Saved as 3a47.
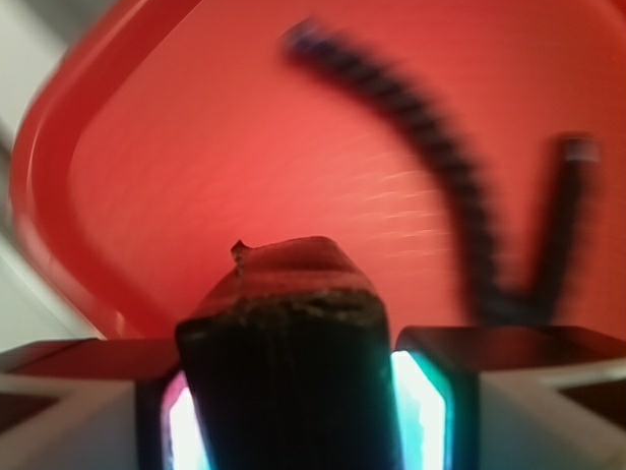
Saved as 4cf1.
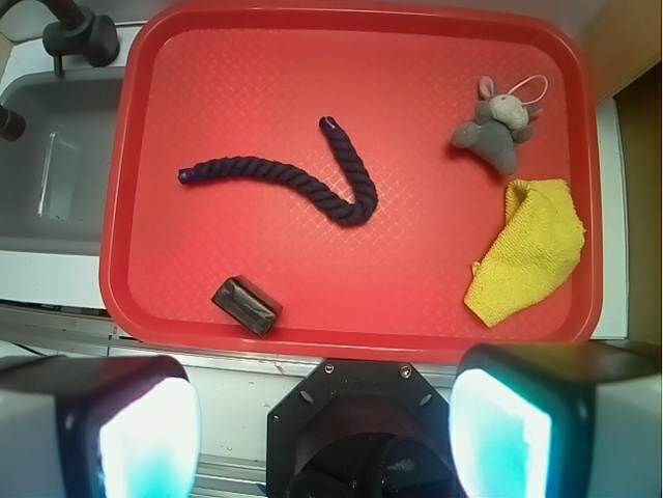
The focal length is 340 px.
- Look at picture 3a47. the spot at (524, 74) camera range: 16 cm.
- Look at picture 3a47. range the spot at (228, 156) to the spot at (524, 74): 15 cm.
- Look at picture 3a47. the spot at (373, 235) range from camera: 16 cm.
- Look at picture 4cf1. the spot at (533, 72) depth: 30 cm.
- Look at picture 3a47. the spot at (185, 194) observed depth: 15 cm.
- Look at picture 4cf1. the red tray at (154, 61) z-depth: 31 cm.
